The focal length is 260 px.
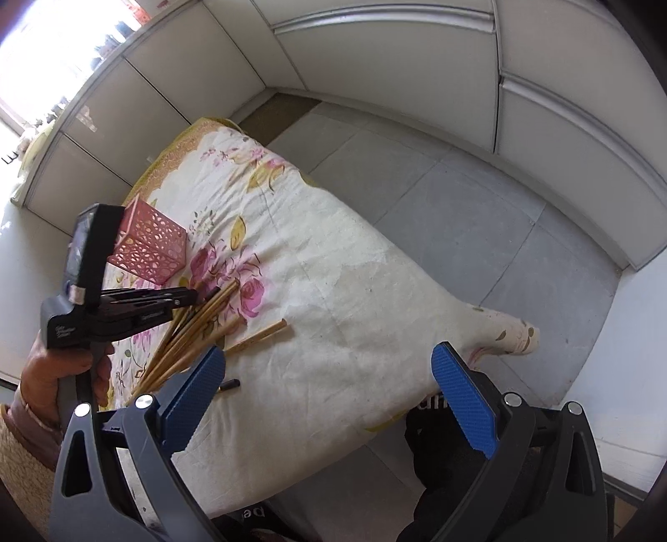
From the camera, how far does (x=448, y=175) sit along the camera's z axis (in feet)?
1.85

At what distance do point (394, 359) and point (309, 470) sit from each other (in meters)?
0.12

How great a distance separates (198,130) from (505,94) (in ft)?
2.20

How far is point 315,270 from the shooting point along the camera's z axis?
223mm

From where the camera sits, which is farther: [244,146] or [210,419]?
[244,146]

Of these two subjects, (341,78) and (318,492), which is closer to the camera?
(318,492)

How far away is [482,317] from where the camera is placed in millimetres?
171

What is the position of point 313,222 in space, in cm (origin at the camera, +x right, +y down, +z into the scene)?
(-1.6, -5.2, 24.4)

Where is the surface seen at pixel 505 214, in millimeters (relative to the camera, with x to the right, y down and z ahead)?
(401, -138, 473)

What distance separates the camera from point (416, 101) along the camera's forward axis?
49.6 centimetres

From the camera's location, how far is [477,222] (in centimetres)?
49.8

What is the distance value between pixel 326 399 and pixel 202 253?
0.23 metres

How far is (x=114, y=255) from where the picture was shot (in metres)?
0.24

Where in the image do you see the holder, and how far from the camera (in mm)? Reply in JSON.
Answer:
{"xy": [150, 248], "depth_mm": 263}

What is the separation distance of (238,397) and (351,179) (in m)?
0.62

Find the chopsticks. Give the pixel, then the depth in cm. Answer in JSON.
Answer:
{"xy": [200, 321], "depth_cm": 26.0}

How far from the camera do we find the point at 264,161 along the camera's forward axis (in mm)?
323

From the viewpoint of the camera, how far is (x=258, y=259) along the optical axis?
0.838 feet

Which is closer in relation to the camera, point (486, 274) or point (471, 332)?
point (471, 332)
